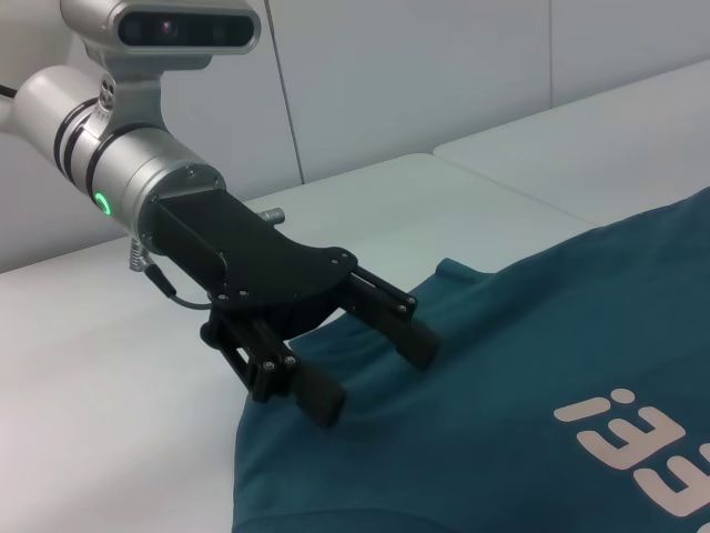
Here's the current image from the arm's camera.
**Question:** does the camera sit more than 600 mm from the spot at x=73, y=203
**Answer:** yes

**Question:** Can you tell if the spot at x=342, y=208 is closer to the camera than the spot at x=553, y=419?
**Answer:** no

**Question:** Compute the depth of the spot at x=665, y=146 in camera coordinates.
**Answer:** 769 mm

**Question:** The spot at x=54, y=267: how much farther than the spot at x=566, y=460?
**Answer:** 370 mm

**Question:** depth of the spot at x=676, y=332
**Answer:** 460 mm

